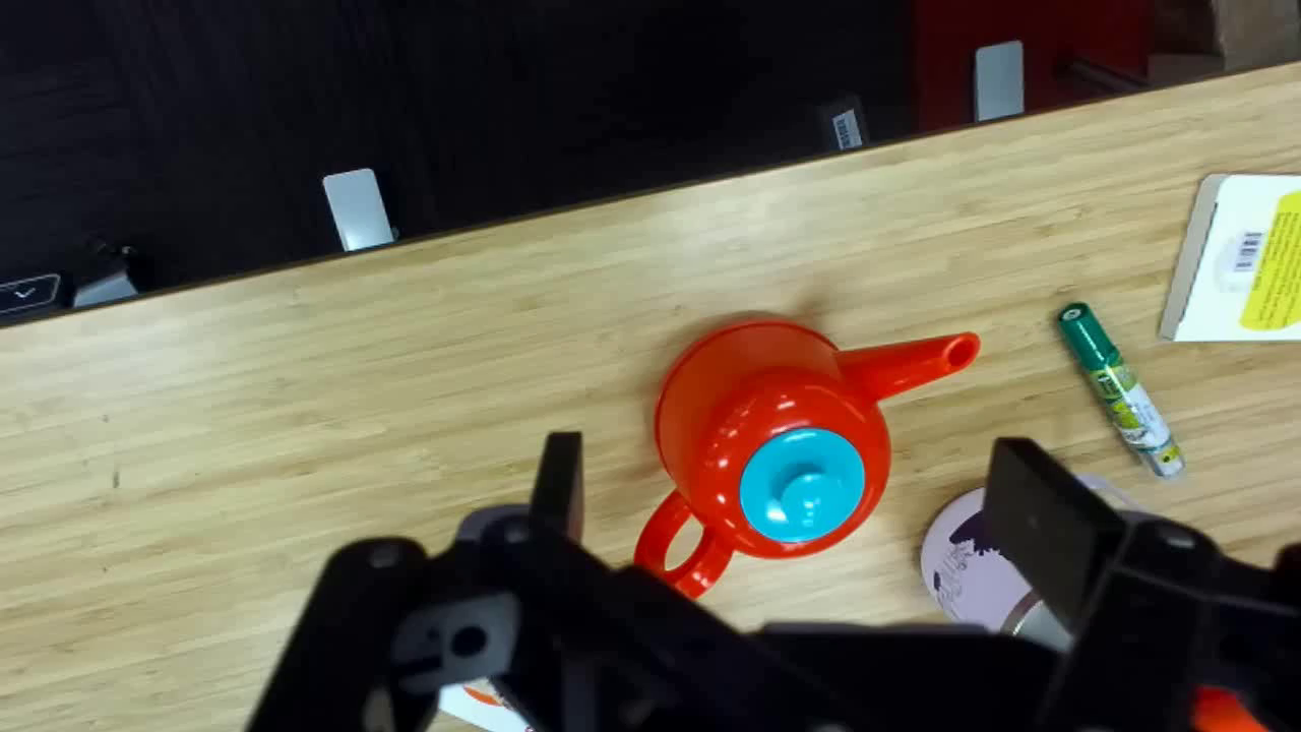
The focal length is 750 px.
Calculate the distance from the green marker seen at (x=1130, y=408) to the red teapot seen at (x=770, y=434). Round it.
In the real scene, the green marker seen at (x=1130, y=408) and the red teapot seen at (x=770, y=434) are separated by 24 cm, point to point.

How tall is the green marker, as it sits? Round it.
As it sits, the green marker is 2 cm tall.

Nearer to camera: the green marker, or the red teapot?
Weighing the green marker against the red teapot for camera distance, the nearer is the red teapot.

